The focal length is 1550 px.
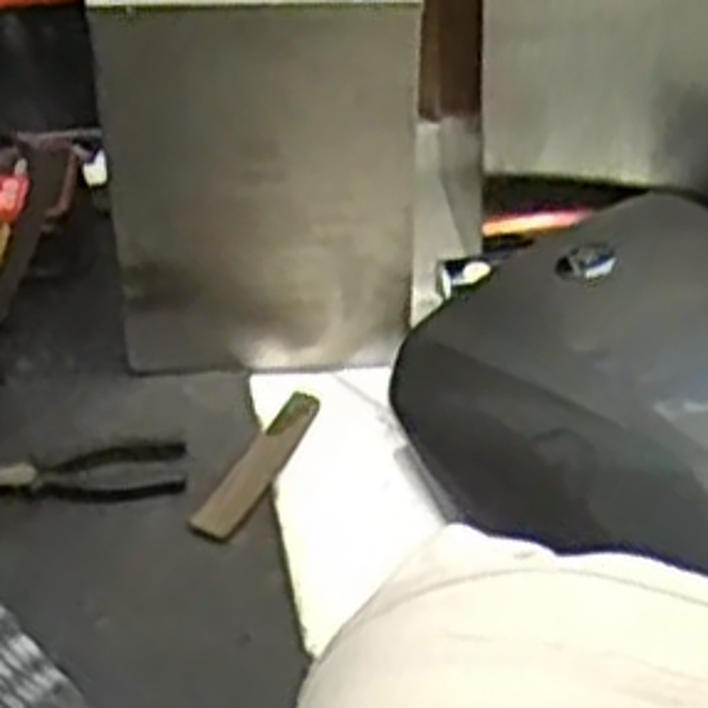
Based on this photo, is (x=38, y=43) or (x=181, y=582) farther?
(x=38, y=43)

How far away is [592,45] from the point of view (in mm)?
1162

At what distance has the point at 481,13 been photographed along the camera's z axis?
44.48 inches

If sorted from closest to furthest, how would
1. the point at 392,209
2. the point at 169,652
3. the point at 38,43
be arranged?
the point at 169,652 → the point at 392,209 → the point at 38,43

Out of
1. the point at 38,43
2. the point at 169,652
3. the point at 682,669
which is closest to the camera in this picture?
the point at 682,669

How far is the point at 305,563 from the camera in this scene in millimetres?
1069

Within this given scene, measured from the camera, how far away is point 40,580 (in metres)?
1.041

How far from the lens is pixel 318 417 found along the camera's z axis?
3.768 ft

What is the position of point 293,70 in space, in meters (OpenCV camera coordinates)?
(-0.040, -0.189, 1.023)

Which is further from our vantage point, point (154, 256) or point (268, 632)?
point (154, 256)

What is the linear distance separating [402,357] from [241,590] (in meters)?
0.229

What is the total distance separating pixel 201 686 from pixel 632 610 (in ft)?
1.983

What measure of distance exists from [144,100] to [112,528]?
0.958ft

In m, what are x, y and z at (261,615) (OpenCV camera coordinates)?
(-0.059, 0.168, 1.021)

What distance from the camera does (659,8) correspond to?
114.0cm

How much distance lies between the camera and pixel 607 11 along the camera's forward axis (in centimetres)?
114.0

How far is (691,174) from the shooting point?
125.8cm

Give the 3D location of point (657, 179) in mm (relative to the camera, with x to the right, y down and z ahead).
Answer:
(245, -141, 1237)

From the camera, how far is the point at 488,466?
1.160 meters

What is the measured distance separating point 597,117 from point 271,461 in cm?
37.2

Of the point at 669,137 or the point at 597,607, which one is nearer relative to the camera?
the point at 597,607

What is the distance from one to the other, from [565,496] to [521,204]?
233 millimetres

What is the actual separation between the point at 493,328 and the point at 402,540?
0.185 meters
